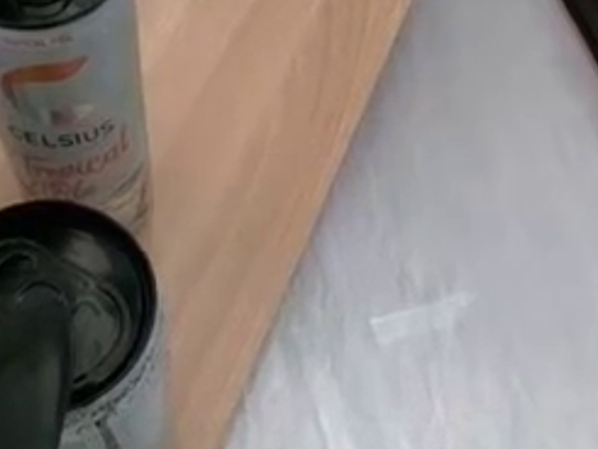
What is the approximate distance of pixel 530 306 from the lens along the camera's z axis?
41.9 cm

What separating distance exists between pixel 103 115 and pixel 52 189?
0.146 feet

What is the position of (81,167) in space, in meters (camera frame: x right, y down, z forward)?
(-0.077, -0.020, 0.277)

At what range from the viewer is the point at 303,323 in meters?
0.399

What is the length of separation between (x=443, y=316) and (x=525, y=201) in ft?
0.288

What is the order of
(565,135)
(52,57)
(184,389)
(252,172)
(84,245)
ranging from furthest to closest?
(565,135), (252,172), (184,389), (52,57), (84,245)

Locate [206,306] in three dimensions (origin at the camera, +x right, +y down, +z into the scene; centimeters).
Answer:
(-4.1, 3.6, 34.6)

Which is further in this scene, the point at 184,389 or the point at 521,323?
the point at 521,323

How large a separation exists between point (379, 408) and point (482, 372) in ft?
0.185

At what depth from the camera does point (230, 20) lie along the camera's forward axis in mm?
420

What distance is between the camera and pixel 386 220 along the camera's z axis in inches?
17.00

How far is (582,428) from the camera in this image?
0.392 meters

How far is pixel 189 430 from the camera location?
32.2 cm

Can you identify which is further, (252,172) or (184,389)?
(252,172)

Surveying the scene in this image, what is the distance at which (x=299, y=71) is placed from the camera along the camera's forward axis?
1.341 feet

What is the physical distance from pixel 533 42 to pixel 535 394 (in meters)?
0.226

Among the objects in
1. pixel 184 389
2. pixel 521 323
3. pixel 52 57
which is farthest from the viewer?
pixel 521 323

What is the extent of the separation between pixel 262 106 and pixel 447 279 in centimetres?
13.3

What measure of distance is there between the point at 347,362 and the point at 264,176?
10.0 centimetres

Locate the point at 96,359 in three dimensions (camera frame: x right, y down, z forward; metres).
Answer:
(-0.047, 0.031, 0.181)

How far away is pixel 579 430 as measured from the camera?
39.2 centimetres

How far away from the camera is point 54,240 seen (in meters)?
0.195
